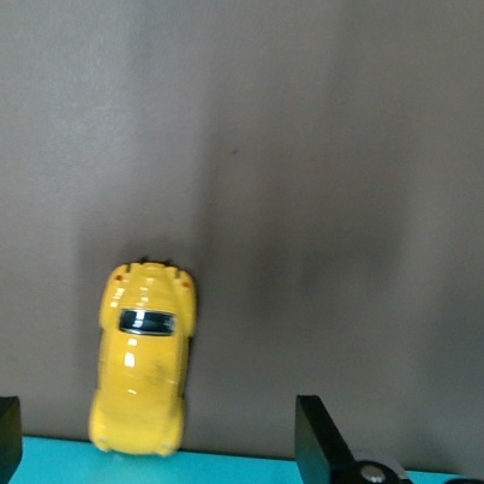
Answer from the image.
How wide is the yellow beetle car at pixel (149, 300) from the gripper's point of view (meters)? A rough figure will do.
0.04 m, roughly.
